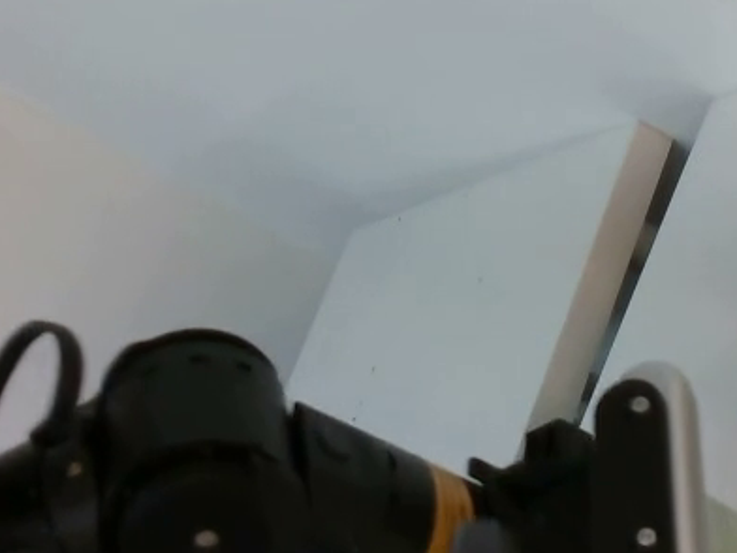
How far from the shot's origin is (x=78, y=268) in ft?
4.847

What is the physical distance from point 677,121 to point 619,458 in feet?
1.706

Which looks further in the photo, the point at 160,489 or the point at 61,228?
the point at 61,228

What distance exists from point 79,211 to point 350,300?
0.403m

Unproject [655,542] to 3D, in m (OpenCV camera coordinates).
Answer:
(0.089, 0.083, 0.352)

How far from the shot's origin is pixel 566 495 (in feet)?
1.266

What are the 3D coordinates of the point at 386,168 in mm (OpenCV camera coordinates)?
(19, -113, 1189)

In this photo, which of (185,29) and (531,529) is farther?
(185,29)

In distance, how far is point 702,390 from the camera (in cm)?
63.9

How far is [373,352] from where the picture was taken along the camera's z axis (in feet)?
3.858

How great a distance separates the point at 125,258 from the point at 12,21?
36.1 cm

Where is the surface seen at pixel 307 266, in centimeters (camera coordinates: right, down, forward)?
(-8.6, -1.4, 160.1)

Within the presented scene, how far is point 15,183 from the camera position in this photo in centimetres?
145.2

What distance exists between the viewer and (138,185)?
1.514 m

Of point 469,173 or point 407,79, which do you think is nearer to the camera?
point 407,79

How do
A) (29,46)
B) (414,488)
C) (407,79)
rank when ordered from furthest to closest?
1. (29,46)
2. (407,79)
3. (414,488)

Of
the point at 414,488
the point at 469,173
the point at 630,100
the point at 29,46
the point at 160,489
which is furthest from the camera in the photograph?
the point at 29,46

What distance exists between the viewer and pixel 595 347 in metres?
0.854

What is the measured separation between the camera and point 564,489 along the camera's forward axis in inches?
15.24

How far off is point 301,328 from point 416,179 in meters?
0.468

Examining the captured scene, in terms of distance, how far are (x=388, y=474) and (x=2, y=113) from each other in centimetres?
119.3

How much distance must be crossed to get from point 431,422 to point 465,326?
3.60 inches

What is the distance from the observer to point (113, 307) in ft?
4.895
